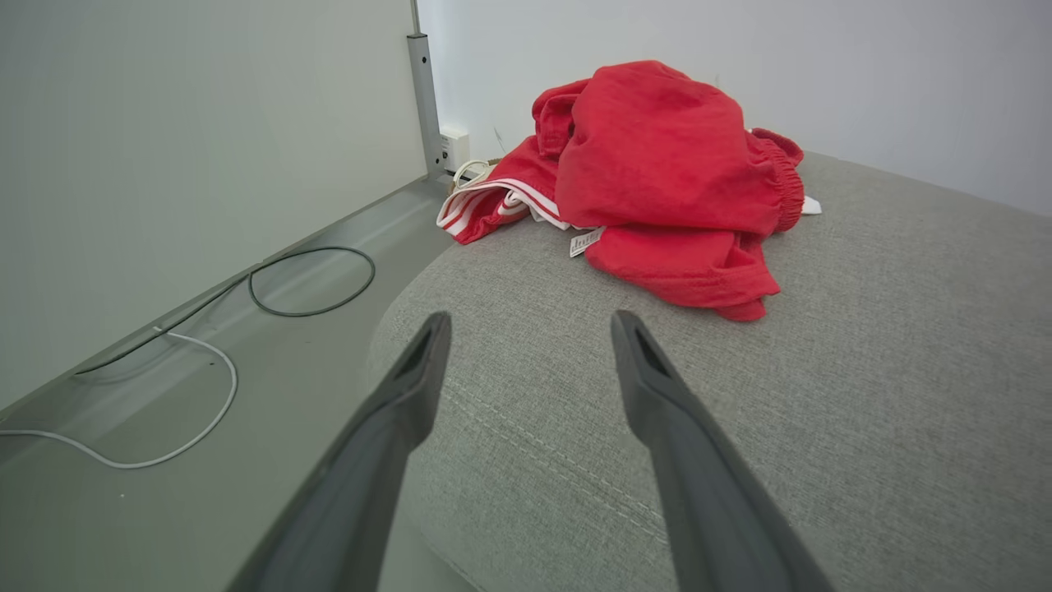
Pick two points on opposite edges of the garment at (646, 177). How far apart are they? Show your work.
Real size ≈ 21.3 cm
Edge pixels: (523, 142), (797, 220)
Size in the image = √((797 − 523)² + (220 − 142)²) = 285 px
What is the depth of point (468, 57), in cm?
80.3
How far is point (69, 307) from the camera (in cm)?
44.4
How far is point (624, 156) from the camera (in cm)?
24.1
